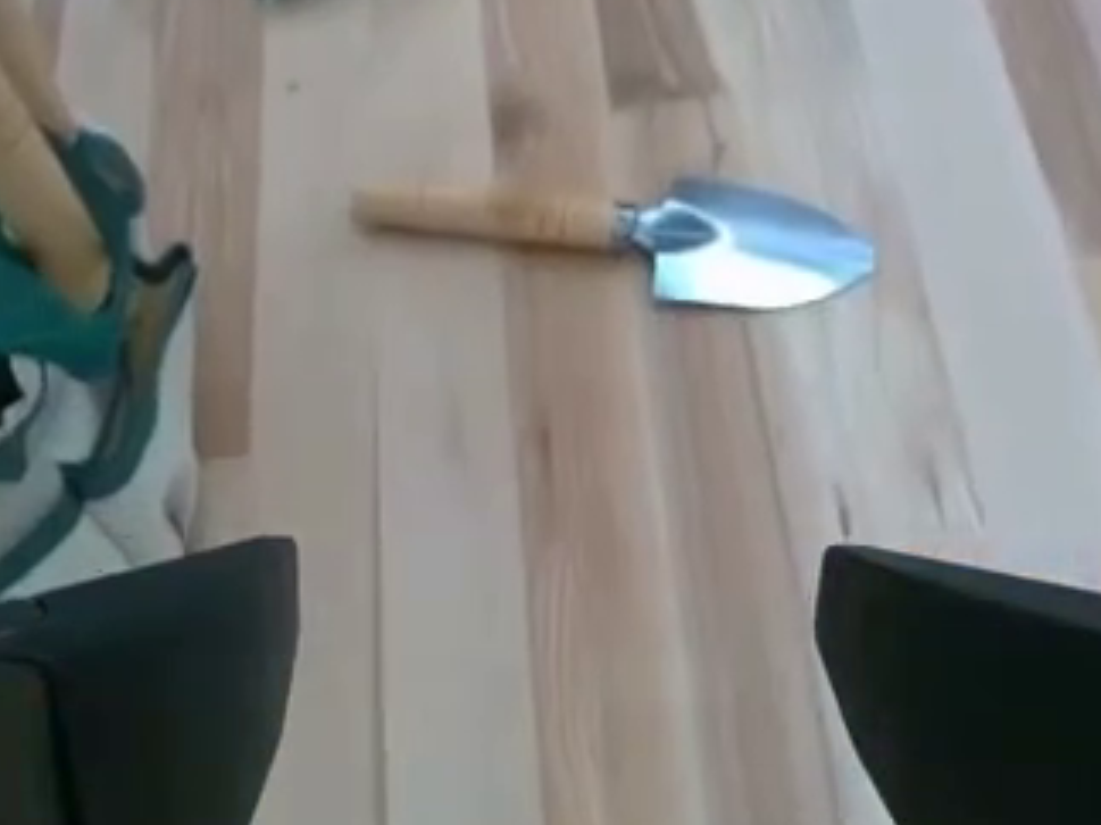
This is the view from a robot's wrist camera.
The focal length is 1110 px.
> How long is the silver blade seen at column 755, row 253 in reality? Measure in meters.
A ruler laid along the silver blade seen at column 755, row 253 would read about 0.076 meters.
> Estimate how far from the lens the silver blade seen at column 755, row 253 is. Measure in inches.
The range from the camera to the silver blade seen at column 755, row 253 is 13.8 inches.
